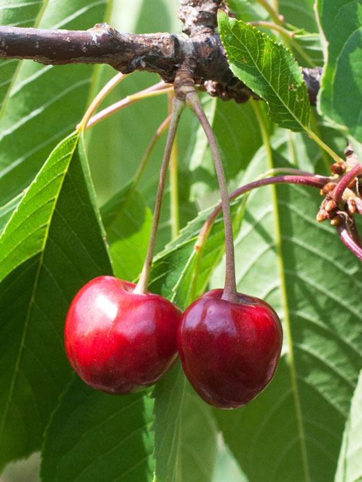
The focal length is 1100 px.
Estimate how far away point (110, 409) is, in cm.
26.4
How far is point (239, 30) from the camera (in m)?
0.221
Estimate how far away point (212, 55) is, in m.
0.250
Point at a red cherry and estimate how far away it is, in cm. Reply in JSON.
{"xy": [229, 347], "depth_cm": 21.4}
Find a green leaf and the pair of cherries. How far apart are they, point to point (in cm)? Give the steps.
Green leaf: at (266, 71), depth ≈ 22.5 cm
Pair of cherries: at (162, 330), depth ≈ 22.4 cm
Difference across the image ≈ 5.7 cm
Depth difference = 22.5 - 22.4 = 0.1 cm
Distance = √(difference across the image² + depth difference²) = √(5.7² + 0.1²) = 5.7 cm
